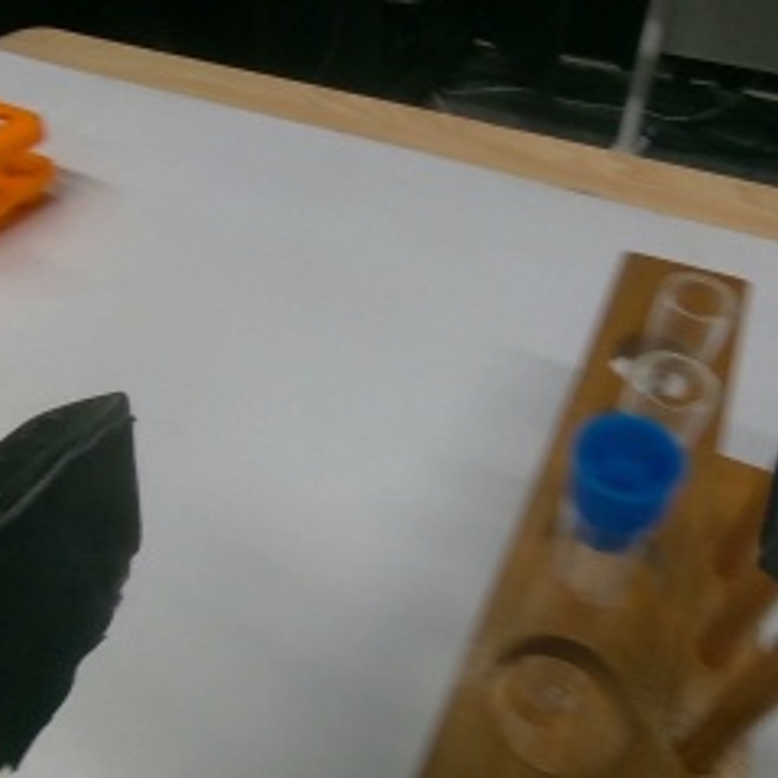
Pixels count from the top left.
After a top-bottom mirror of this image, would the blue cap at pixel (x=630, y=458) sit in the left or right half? Right
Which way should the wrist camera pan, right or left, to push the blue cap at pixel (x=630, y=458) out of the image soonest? Left
